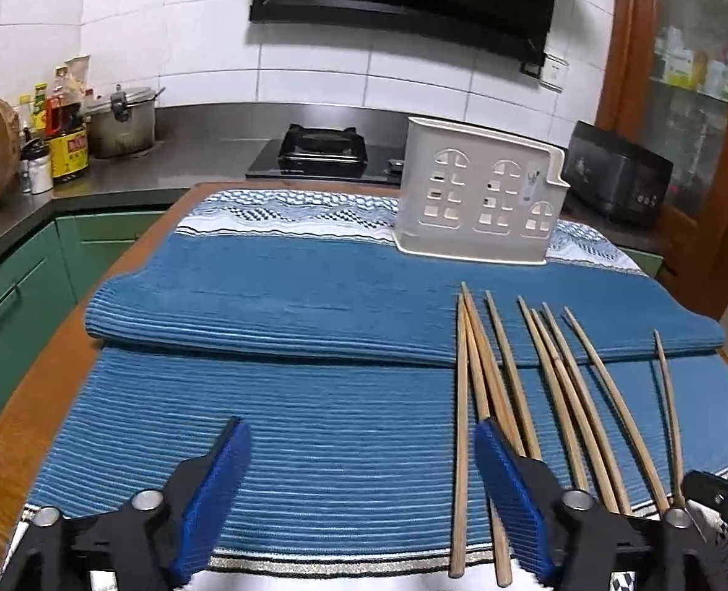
which is deeper the spot at 264,570 or the spot at 69,145
Tell me briefly. Answer: The spot at 69,145 is farther.
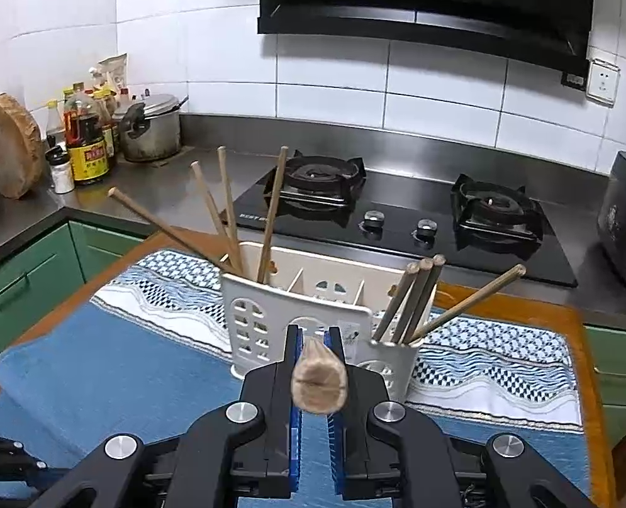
which is deeper the spot at 178,259 or the spot at 406,63
Tell me briefly. Answer: The spot at 406,63 is farther.
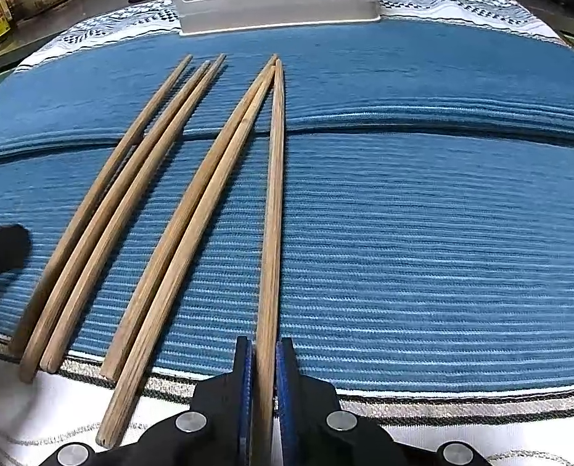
which is deeper the spot at 506,407 or the spot at 388,37
Tell me briefly. Answer: The spot at 388,37 is farther.
